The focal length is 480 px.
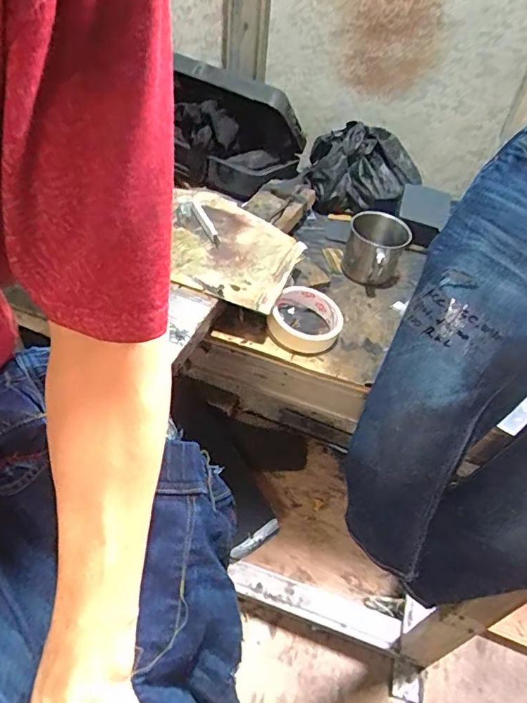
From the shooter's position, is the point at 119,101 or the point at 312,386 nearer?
the point at 119,101

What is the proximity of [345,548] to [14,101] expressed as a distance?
50.63 inches

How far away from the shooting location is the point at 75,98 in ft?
0.684

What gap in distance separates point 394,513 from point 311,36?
0.852 metres

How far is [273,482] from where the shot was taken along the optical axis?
4.441 feet

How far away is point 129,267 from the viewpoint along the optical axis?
0.261m

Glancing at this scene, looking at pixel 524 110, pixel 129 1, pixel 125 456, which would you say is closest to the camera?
pixel 129 1

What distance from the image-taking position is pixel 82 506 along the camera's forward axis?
308mm

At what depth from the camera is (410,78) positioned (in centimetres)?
87.1

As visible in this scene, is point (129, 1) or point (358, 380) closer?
point (129, 1)

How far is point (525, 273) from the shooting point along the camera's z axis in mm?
409

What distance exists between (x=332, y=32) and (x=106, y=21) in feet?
2.755

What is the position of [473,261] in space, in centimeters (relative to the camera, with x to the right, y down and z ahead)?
(19.7, -8.4, 44.7)

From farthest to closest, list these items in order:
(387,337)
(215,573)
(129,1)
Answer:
1. (387,337)
2. (215,573)
3. (129,1)

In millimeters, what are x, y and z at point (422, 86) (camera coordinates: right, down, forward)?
(290, -485, 874)

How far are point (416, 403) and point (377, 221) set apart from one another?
319 mm

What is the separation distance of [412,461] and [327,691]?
2.674 ft

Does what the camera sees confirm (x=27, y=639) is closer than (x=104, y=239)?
No

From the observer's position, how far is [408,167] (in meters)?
0.799

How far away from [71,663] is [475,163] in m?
0.980

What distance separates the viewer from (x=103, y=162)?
22.6 centimetres

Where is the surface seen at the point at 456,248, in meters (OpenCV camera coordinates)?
(0.188, -0.101, 0.466)

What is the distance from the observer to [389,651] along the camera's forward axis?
1096 millimetres
